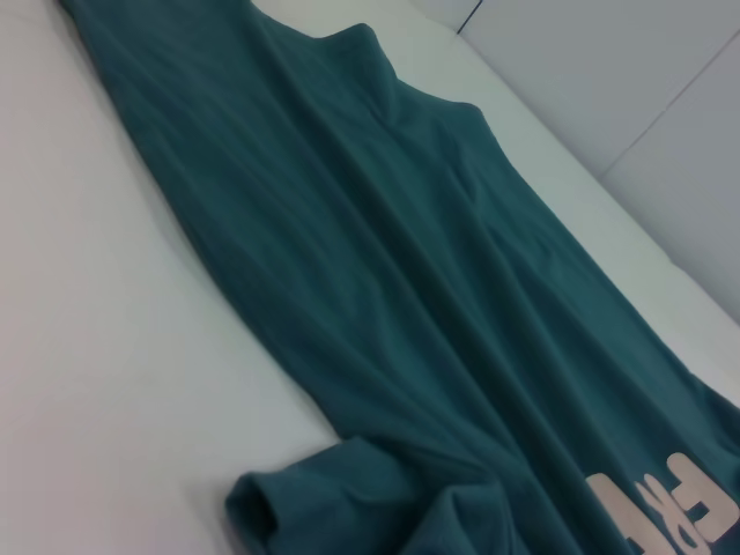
1. I want to know how far the point at x=266, y=280 is from the camera.
a. 46.7 centimetres
b. 29.0 centimetres
b
2. The shirt at x=405, y=301 is how far from the camera?
a. 36.9 centimetres
b. 22.0 centimetres
c. 61.8 centimetres
a
3. In terms of distance from the camera, does the point at x=609, y=94 exceed the point at x=431, y=185?
a. No
b. Yes
b
4. How much distance separates the camera from the point at x=453, y=369?
a. 34.4 centimetres
b. 53.7 centimetres
a
